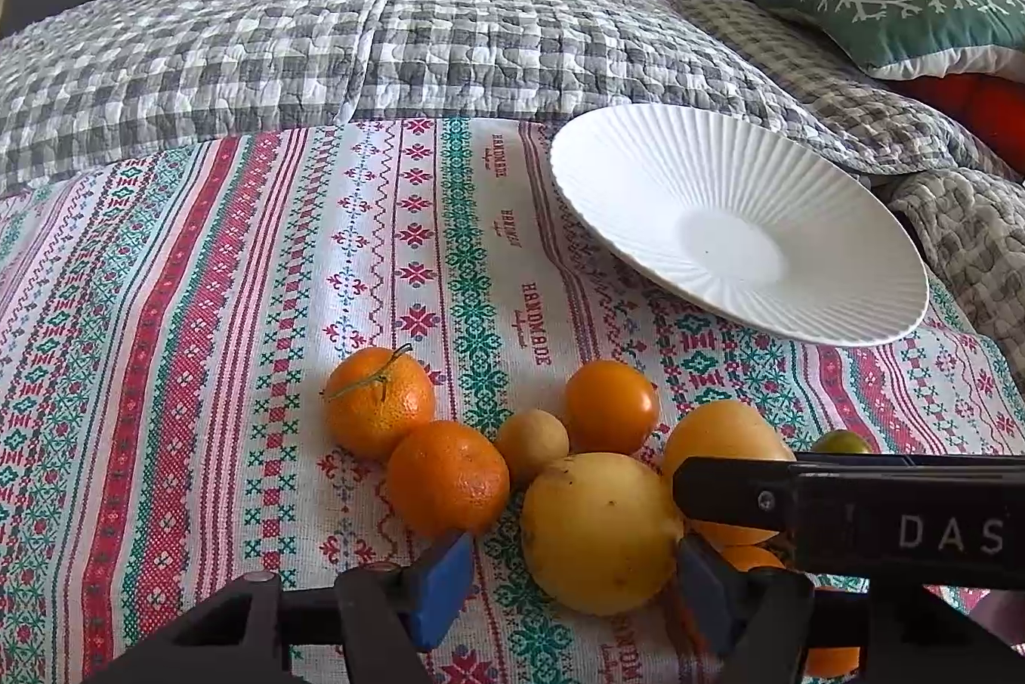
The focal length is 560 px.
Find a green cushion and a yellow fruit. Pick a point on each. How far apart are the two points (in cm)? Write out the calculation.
Green cushion: pixel (903, 17), depth ≈ 38.3 cm
Yellow fruit: pixel (601, 525), depth ≈ 15.6 cm
Difference in the image plane ≈ 53.3 cm
Depth difference = 38.3 - 15.6 = 22.7 cm
Distance = √(difference in the image plane² + depth difference²) = √(53.3² + 22.7²) = 57.9 cm
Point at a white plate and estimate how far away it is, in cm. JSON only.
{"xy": [719, 208], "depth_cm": 31.4}
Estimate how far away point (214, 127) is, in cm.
27.4
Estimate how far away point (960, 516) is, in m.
0.08
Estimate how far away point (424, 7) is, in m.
0.33
